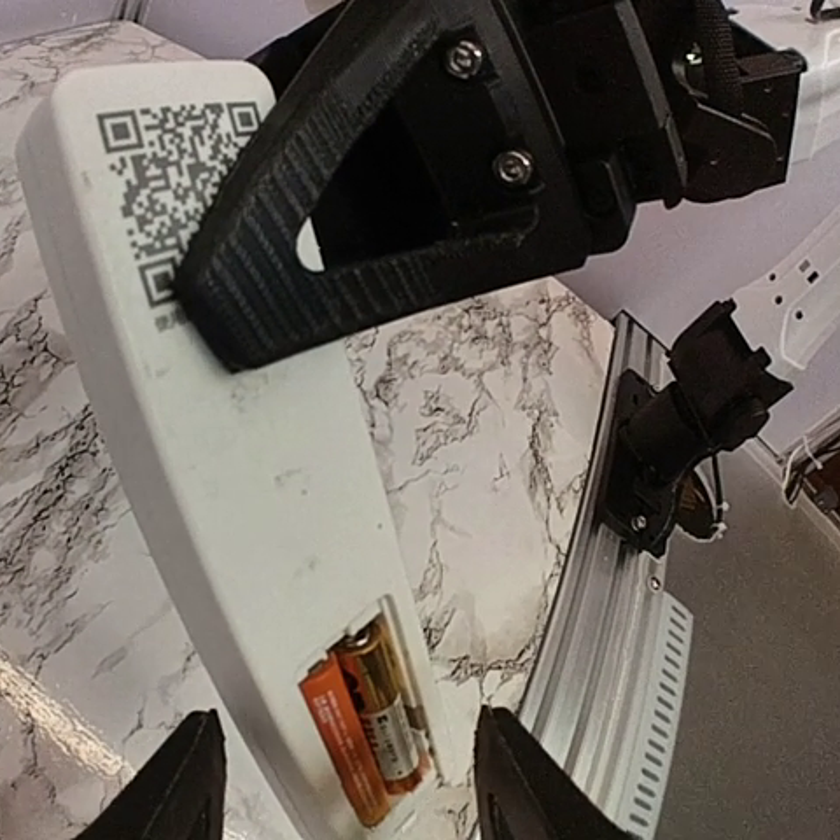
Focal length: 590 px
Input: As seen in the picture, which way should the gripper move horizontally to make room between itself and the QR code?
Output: right
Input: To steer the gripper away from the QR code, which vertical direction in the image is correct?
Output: down
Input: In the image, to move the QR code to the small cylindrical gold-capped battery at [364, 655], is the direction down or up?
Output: down
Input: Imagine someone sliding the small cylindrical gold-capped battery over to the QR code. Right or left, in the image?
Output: left
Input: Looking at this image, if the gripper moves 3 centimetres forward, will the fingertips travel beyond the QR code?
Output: Yes
